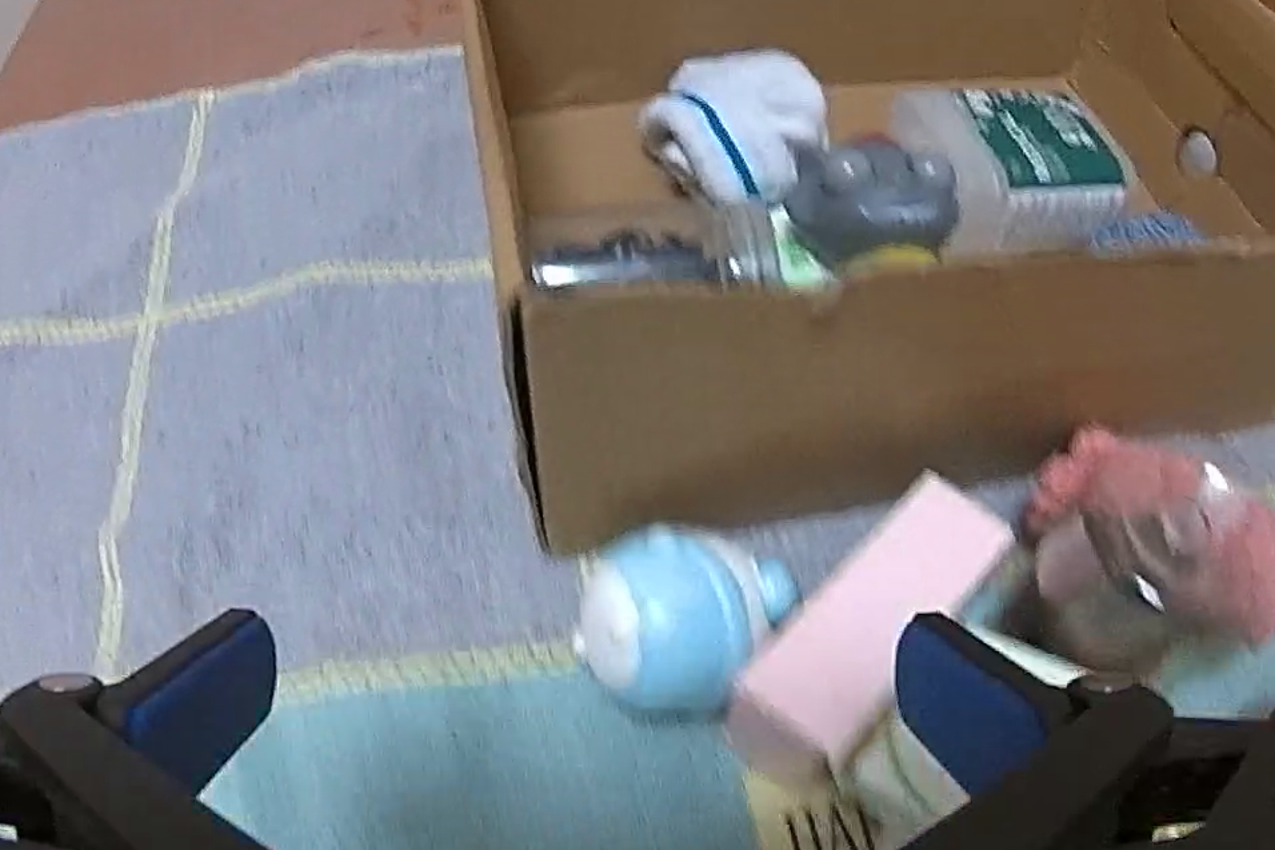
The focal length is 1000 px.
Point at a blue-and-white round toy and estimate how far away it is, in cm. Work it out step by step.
Location: (675, 607)
Edge pixels: (581, 607), (764, 633)
Span in pixels = sqrt((764 - 581)^2 + (633 - 607)^2) = 185 px
Actual span ≈ 4.4 cm
Distance = focal length * actual span / span in pixels = 1000 * 4.4 / 185 = 23.8 cm
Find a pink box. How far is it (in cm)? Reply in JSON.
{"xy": [815, 691], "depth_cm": 21.4}
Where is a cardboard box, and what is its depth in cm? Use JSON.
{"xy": [719, 408], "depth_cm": 22.9}
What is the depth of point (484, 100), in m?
0.240
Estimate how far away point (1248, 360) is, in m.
0.254
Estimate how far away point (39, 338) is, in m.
0.339
